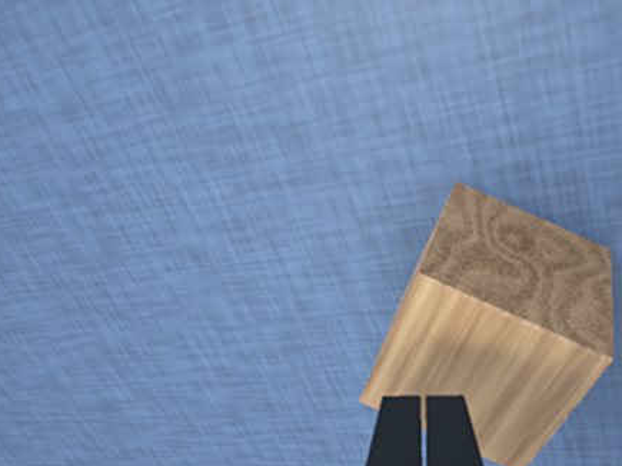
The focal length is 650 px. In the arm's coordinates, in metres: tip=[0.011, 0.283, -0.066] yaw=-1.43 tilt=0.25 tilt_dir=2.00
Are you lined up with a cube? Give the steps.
Cube: pixel (501, 325)
Spot straight below the gripper: (447, 369)
Offset right in the picture ≈ 0.009 m
Offset up in the picture ≈ 0.011 m
Picture right, in the arm's axes = (cos(yaw), sin(yaw)) = (cos(-1.43), sin(-1.43)) = (0.140, -0.990)
Picture up, in the arm's axes = (-sin(yaw), cos(yaw)) = (0.990, 0.140)
Move = offset right * picture right + offset up * picture up = 0.009 * (0.140, -0.990) + 0.011 * (0.990, 0.140) = (0.012, -0.007) m
Goal = tip + move = (0.011, 0.283) + (0.012, -0.007) = (0.023, 0.276) m
Distance to move = sqrt(0.012^2 + (-0.007)^2) = 0.014 m
Lined up (within 0.02 m)? 0.014 < 0.02, so yes
